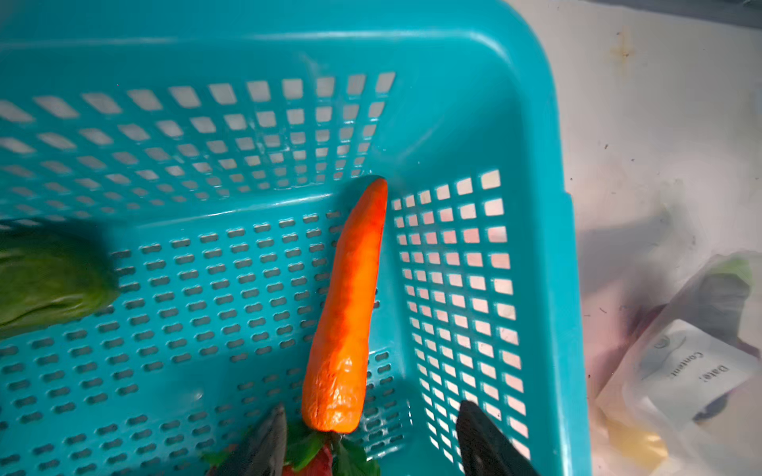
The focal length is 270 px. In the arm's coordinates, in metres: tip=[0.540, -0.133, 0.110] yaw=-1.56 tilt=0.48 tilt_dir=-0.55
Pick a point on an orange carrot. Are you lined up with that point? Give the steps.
Orange carrot: at (346, 313)
Where the gripper would land: (341, 351)
Gap right in the image ~ 0.004 m
Gap up in the image ~ 0.019 m
Image right, in the arm's axes = (cos(yaw), sin(yaw)) = (cos(-1.56), sin(-1.56)) = (0.011, -1.000)
Image up, in the arm's axes = (-sin(yaw), cos(yaw)) = (1.000, 0.011)
Move = gap right * image right + gap up * image up = 0.004 * (0.011, -1.000) + 0.019 * (1.000, 0.011) = (0.019, -0.004) m
Target = tip + move = (0.540, -0.133) + (0.019, -0.004) = (0.559, -0.137) m
Length of the move = sqrt(0.019**2 + (-0.004)**2) = 0.019 m
Lined up (within 0.02 m)? 0.019 < 0.02, so yes
